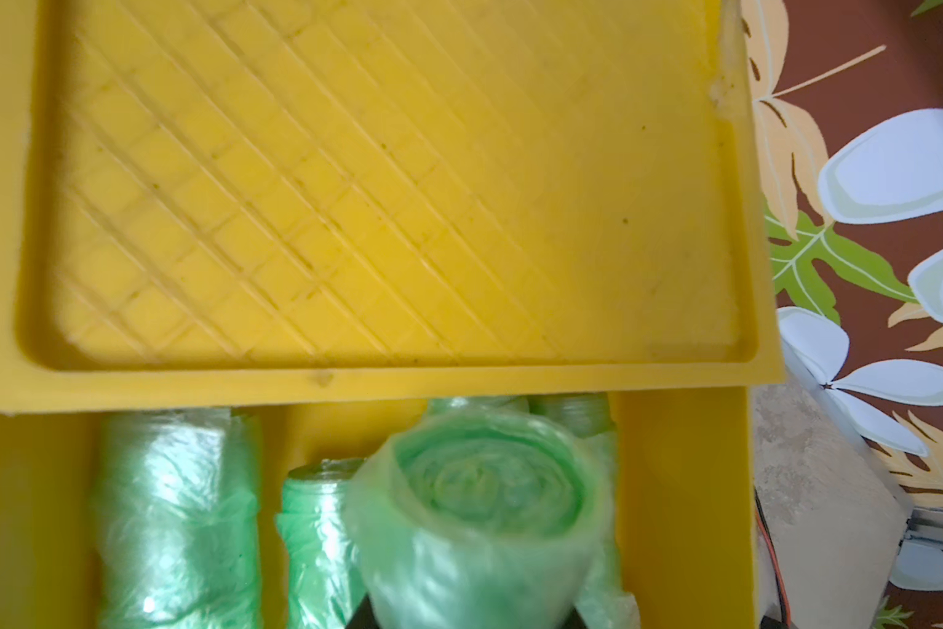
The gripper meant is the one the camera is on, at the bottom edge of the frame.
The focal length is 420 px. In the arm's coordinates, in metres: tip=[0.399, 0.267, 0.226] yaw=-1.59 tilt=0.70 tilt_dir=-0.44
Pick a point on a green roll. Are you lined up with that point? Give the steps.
Green roll: pixel (175, 504)
Spot straight below the gripper: (465, 599)
Gap right in the picture ≈ -0.065 m
Gap up in the picture ≈ 0.019 m
Picture right, in the arm's axes = (cos(yaw), sin(yaw)) = (cos(-1.59), sin(-1.59)) = (-0.019, -1.000)
Picture up, in the arm's axes = (-sin(yaw), cos(yaw)) = (1.000, -0.019)
Move = gap right * picture right + gap up * picture up = -0.065 * (-0.019, -1.000) + 0.019 * (1.000, -0.019) = (0.020, 0.065) m
New position = tip + move = (0.399, 0.267) + (0.020, 0.065) = (0.419, 0.332) m
Length of the move = sqrt(0.020^2 + 0.065^2) = 0.068 m
Lined up (within 0.02 m)? 0.068 >= 0.02, so no
